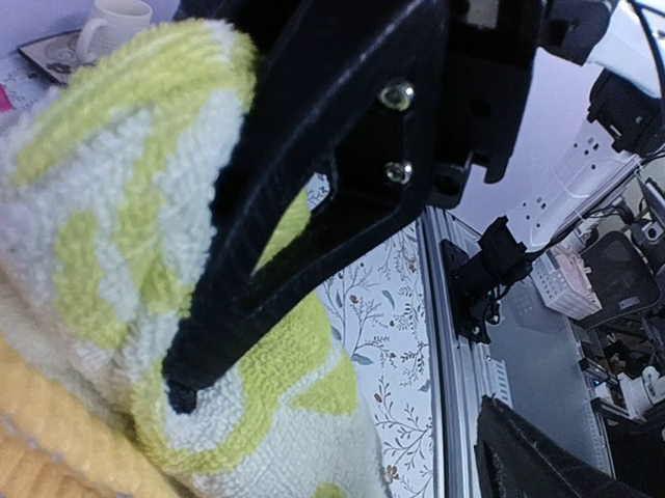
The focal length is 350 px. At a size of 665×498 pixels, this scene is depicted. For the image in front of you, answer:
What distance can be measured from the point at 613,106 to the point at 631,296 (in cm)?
136.1

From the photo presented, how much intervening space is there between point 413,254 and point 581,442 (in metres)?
0.508

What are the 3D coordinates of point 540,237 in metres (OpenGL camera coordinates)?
(0.276, 0.009, -0.408)

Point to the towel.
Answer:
(115, 239)

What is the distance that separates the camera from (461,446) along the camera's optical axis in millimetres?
343

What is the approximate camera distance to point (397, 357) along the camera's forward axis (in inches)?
15.05

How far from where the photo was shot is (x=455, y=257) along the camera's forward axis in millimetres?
593

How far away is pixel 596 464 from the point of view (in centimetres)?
47.1

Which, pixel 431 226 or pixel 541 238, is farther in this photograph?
pixel 431 226

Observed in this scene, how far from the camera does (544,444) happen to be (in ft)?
0.207

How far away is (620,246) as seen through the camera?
132.8 centimetres

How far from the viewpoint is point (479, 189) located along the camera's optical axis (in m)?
0.681

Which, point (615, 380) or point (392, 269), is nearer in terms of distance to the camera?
point (392, 269)

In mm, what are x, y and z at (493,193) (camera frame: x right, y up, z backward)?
(342, 106, -684)

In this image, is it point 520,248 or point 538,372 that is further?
point 538,372

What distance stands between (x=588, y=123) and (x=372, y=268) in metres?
0.325

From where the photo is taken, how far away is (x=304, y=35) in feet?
0.150

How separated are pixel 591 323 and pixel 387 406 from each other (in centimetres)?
133.7
